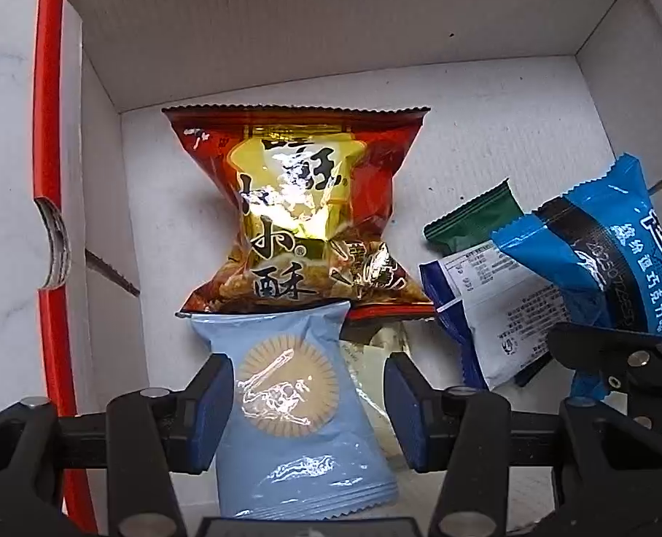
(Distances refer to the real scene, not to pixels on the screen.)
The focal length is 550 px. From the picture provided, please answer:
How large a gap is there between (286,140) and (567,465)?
0.511ft

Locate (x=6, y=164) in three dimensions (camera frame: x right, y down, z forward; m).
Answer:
(-0.177, -0.055, 0.257)

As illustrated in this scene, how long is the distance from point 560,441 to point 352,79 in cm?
23.3

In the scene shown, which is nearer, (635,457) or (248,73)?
(635,457)

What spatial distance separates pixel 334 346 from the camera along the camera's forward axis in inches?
7.99

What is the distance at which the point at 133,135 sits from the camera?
26.4 cm

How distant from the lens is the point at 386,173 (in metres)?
0.22

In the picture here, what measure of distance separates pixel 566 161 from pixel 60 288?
0.848 ft

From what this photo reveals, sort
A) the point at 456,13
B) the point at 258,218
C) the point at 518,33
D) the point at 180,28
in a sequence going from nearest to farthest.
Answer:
the point at 258,218, the point at 180,28, the point at 456,13, the point at 518,33

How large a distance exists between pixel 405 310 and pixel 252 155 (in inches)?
3.38

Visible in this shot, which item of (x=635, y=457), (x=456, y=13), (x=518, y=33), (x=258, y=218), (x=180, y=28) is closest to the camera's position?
(x=635, y=457)

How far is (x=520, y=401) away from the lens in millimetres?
248

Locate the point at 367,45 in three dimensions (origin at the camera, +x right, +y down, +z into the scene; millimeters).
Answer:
(19, -112, 259)

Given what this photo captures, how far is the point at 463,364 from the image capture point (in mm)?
236

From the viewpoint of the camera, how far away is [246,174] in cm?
19.8

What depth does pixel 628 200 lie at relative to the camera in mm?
176

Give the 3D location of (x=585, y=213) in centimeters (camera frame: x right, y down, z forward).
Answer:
(9.0, -1.8, 17.7)

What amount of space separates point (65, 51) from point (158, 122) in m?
0.10

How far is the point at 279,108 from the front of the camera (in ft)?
0.67

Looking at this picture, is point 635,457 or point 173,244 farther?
point 173,244

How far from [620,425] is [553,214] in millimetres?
112

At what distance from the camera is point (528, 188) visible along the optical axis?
27.5cm

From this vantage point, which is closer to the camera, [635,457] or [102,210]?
[635,457]
